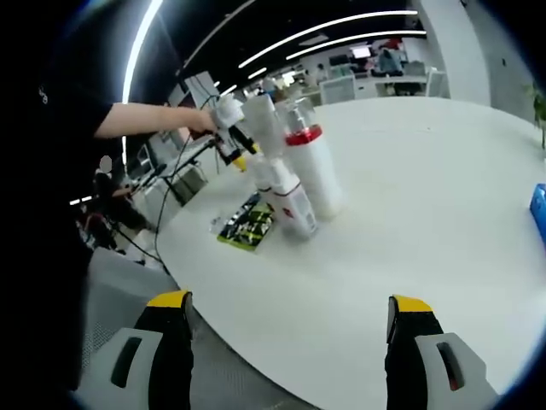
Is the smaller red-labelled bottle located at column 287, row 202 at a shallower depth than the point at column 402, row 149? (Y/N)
Y
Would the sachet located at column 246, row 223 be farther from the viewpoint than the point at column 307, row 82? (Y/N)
N
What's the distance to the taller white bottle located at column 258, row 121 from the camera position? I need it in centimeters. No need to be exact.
~21 centimeters
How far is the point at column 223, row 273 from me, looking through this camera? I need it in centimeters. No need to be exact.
~25 centimeters
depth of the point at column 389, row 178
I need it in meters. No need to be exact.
~0.26 meters
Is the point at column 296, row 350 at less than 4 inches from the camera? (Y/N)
N
